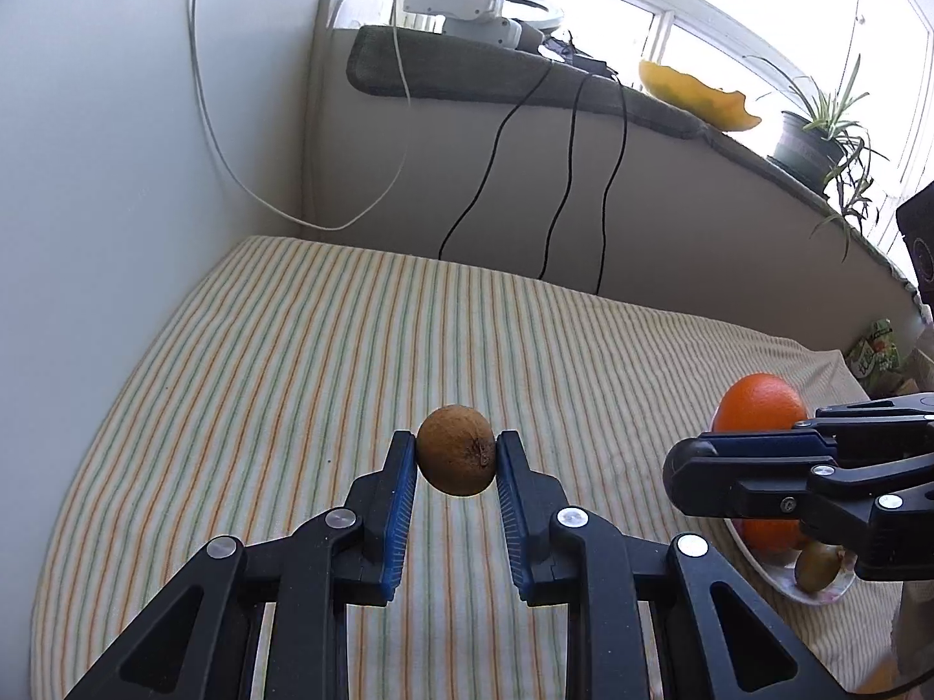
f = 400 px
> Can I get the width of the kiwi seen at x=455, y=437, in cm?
Approx. 2cm.
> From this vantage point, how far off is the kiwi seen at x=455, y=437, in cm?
Approx. 11cm.
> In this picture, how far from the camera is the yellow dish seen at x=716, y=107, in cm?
Approx. 35cm.
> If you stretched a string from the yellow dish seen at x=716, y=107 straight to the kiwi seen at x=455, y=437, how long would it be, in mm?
Approx. 517mm.
